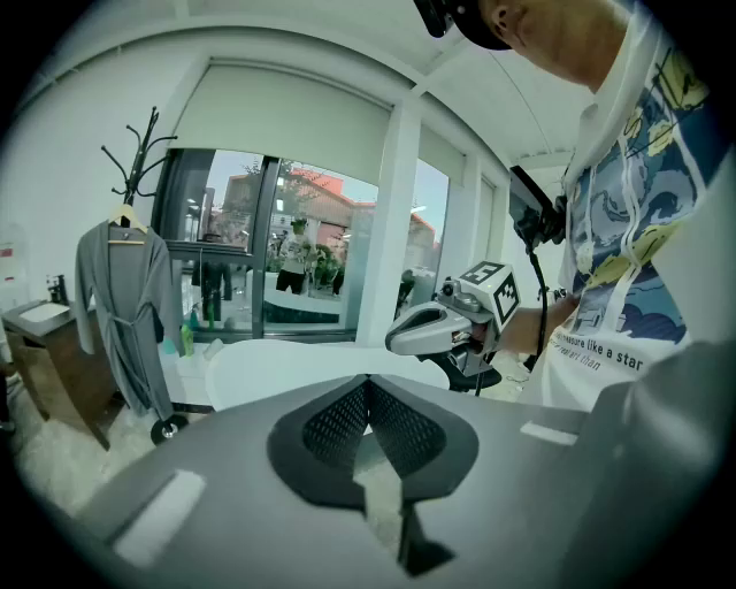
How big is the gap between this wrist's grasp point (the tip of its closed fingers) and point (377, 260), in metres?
1.146

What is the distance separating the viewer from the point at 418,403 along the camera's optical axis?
0.071 meters

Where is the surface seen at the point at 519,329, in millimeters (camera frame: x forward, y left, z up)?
(212, -229, -56)

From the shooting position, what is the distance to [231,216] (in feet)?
3.018

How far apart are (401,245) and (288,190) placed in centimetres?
91.7

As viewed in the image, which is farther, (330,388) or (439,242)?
(439,242)

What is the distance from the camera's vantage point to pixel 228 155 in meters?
0.794

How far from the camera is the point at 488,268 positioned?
21.8 cm

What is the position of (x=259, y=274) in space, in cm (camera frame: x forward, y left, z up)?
(101.4, 70.4, 11.8)

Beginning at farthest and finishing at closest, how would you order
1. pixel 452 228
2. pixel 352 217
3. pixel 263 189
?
1. pixel 452 228
2. pixel 352 217
3. pixel 263 189

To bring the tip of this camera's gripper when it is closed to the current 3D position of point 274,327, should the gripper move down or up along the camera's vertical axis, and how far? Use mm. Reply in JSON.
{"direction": "down", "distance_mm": 225}

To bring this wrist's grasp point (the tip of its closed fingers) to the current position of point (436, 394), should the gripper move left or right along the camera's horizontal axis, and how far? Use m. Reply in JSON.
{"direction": "right", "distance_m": 0.027}

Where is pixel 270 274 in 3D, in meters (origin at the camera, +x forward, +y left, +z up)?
(1.184, 0.720, 0.135)

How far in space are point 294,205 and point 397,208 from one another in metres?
0.739

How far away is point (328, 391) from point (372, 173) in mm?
1448

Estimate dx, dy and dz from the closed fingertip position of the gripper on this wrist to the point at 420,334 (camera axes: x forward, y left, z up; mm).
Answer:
(86, -53, 5)

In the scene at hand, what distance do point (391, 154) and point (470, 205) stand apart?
119.4 centimetres

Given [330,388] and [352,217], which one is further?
[352,217]

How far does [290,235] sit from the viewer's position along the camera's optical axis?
1180mm

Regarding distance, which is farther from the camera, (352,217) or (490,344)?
(352,217)

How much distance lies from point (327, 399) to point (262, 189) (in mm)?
1277

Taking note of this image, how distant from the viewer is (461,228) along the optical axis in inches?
72.02

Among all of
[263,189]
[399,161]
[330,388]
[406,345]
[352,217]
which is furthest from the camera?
[352,217]

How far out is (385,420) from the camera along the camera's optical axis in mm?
83

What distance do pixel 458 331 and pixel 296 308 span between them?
136.3cm

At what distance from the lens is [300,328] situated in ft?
4.547

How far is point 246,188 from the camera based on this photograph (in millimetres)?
913
